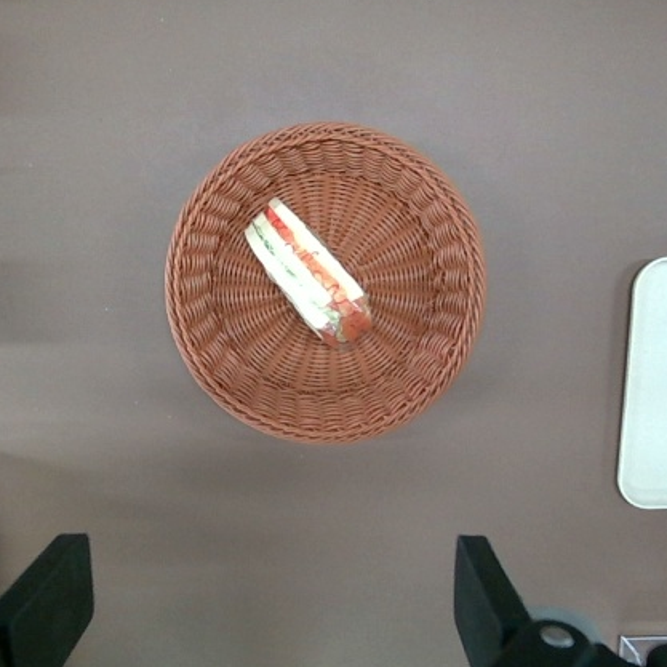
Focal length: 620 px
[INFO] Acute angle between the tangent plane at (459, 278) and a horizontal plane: 58 deg
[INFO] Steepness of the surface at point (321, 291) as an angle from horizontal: 30 deg
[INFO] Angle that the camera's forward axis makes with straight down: 8 deg
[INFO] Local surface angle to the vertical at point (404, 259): 87 deg
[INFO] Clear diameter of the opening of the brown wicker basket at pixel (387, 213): 0.27 m
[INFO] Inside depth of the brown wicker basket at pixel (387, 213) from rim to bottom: 0.05 m
